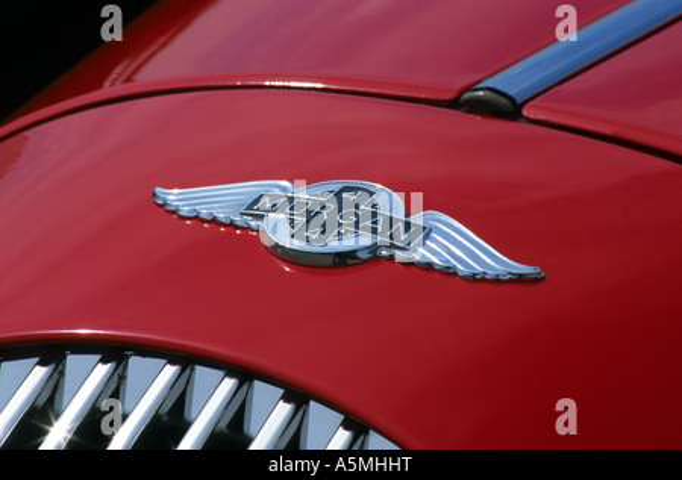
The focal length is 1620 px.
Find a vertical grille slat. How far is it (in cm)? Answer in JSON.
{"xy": [79, 405], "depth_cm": 61.8}
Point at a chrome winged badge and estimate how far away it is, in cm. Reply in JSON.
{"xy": [344, 226], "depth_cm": 64.3}
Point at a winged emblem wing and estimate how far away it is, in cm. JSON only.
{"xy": [458, 252], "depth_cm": 62.4}
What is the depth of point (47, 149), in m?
0.750
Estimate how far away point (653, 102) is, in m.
0.683
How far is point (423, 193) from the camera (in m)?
0.653
